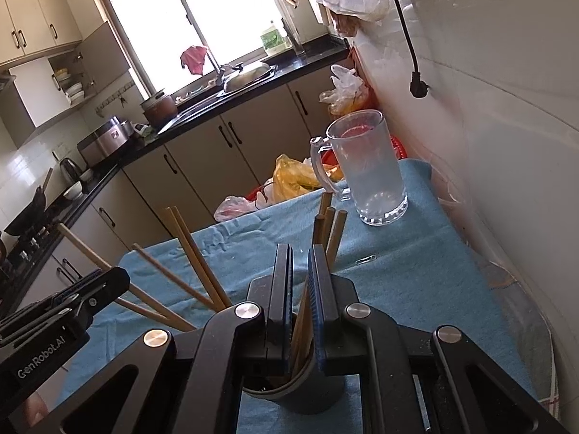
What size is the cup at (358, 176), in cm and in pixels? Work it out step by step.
Actual size ≈ 16.6 cm
Edges: (341, 117), (372, 225)
Apparent size = √((372 - 341)² + (225 - 117)²) = 112 px
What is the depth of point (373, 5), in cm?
46.5
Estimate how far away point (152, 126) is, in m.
1.830
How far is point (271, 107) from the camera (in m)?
1.411
